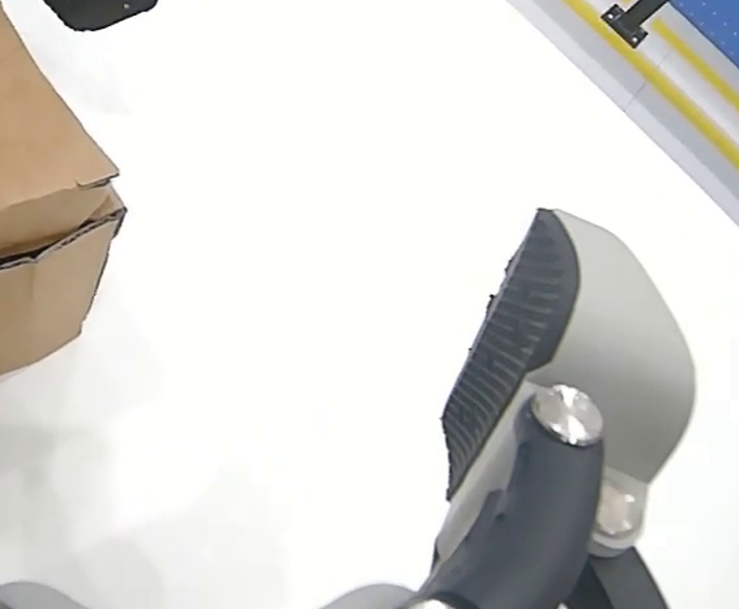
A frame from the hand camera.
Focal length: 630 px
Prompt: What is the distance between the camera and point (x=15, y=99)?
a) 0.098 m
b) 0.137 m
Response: b)

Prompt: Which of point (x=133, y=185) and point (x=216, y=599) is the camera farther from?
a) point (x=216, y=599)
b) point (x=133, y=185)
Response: b)

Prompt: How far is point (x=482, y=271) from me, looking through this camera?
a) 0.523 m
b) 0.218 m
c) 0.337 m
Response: c)

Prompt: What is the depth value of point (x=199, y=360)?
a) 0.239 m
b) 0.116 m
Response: a)

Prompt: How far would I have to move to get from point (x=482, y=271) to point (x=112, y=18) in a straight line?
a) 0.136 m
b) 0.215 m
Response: b)

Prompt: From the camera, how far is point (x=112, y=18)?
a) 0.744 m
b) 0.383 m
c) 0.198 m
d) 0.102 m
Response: c)

